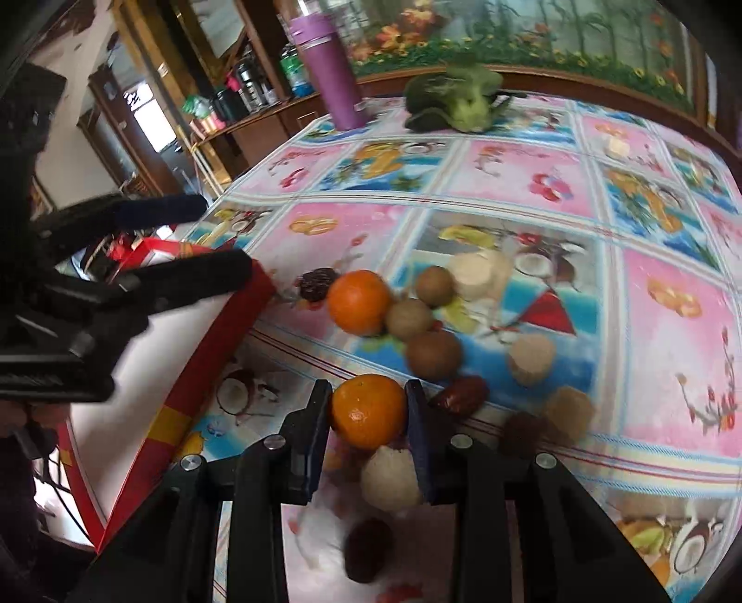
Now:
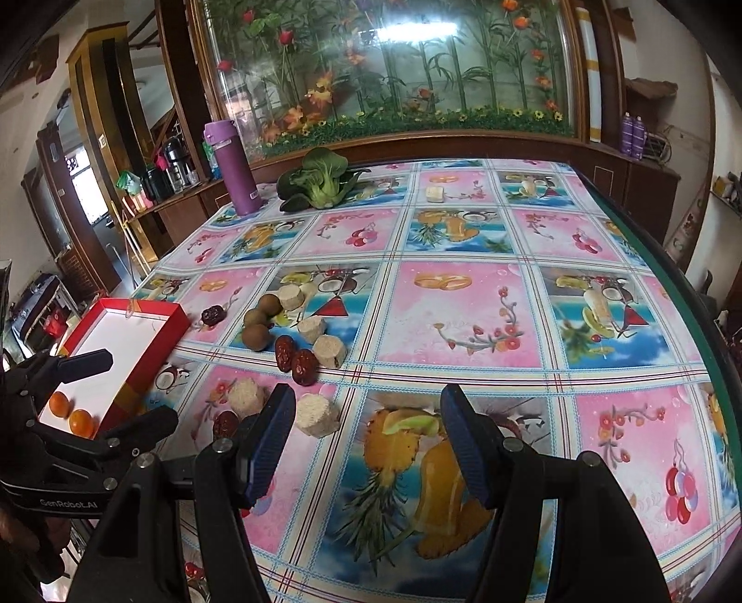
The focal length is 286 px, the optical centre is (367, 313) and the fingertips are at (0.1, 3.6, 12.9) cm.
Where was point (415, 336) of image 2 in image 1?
[663, 395]
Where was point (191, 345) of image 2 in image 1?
[281, 336]
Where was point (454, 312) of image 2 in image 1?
[694, 359]
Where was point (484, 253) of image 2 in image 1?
[700, 264]
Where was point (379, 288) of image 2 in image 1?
[609, 289]
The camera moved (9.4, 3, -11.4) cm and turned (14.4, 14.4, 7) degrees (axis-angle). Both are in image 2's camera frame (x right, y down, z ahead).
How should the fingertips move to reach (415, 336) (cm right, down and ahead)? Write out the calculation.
In image 1: (663, 395)
Lens distortion: too large to triangulate
Depth: about 21.7 cm
Right of the camera = (x - centre x) * depth / focal length = (415 - 367) * 21.7 / 286 = 3.6 cm
Down from the camera = (y - centre y) * depth / focal length = (336 - 313) * 21.7 / 286 = 1.7 cm
Offset = (right, down, depth) - fingertips = (3.6, 1.7, 21.7) - (0.1, 3.6, 12.9) = (3.5, -1.9, 8.8) cm
Is that point where the fingertips would close? no
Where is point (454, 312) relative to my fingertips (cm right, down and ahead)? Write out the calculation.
In image 1: (694, 359)
Lens distortion: too large to triangulate
Depth: about 22.8 cm
Right of the camera: about 7.1 cm
Down from the camera: about -0.1 cm
Offset = (right, down, depth) - fingertips = (7.1, -0.1, 22.8) - (0.1, 3.6, 12.9) = (7.0, -3.7, 9.9) cm
Is that point where the fingertips would close? no
